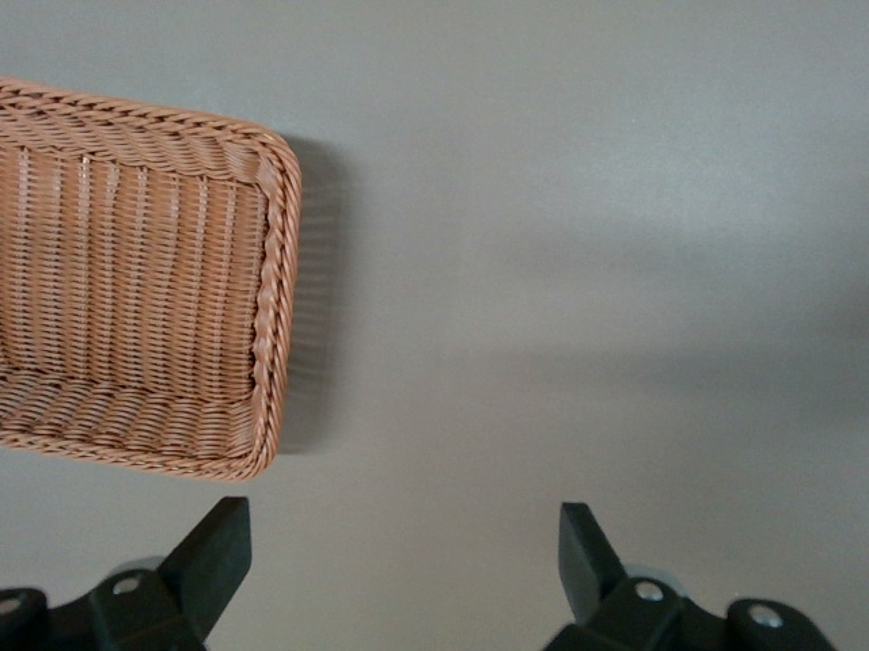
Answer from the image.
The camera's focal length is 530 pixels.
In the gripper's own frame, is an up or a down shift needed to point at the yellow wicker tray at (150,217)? Up.
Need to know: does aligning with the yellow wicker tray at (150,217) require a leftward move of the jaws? Yes.
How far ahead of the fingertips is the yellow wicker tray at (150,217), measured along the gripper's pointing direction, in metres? 0.236 metres.
